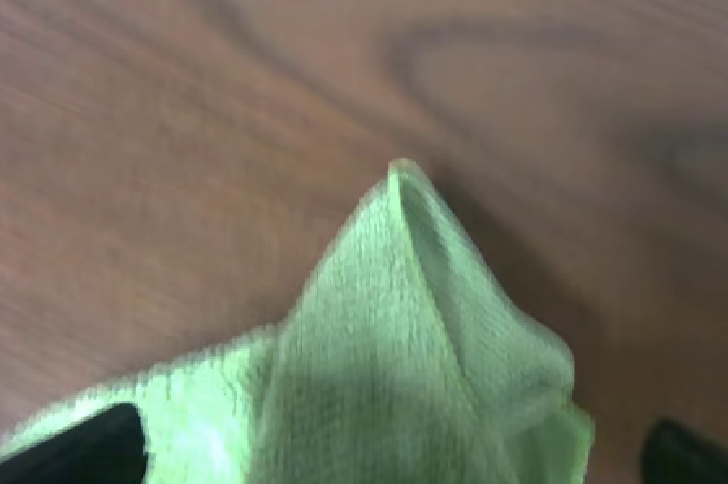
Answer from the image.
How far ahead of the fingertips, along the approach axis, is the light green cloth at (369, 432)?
6 centimetres.
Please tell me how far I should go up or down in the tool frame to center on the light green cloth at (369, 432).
5 centimetres down.
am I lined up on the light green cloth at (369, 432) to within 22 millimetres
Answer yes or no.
No.
